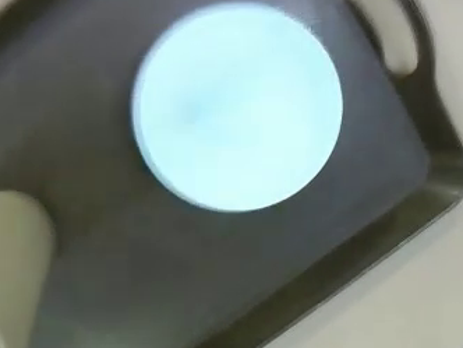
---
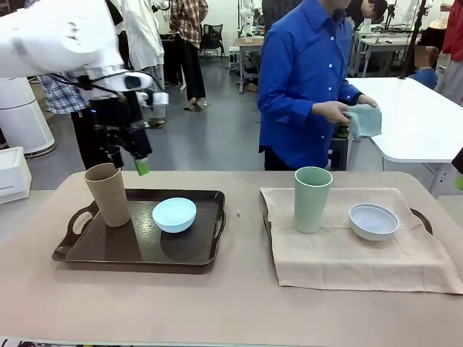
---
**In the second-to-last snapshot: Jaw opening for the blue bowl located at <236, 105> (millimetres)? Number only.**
117

